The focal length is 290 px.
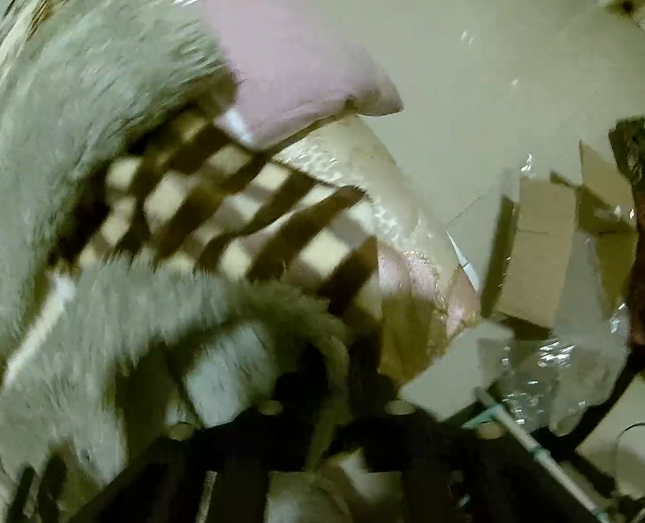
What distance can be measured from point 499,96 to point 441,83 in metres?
0.15

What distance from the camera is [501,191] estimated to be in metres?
0.52

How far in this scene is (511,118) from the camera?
1.665 ft

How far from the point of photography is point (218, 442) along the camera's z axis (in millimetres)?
64

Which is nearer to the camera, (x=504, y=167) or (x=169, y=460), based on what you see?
(x=169, y=460)

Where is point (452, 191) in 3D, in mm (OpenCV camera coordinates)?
(254, -142, 528)

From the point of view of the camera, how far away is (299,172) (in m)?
0.15

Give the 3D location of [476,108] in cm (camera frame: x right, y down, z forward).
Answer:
(33.0, -34.0, 51.4)

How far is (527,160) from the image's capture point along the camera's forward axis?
507 mm

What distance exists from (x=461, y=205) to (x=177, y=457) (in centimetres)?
58.9

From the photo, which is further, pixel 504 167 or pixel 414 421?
pixel 504 167

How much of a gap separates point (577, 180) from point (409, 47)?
20.27 inches

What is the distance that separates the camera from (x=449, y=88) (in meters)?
0.52

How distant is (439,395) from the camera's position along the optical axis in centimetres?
54.1

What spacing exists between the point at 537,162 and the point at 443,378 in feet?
1.75

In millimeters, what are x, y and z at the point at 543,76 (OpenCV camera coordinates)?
(575, -506, 492)

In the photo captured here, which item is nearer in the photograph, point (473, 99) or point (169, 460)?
point (169, 460)

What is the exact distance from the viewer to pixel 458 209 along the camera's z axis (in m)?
0.53

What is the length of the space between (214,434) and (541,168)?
73.3 centimetres

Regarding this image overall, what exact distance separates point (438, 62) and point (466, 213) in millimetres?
362

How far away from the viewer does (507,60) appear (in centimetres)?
50.1
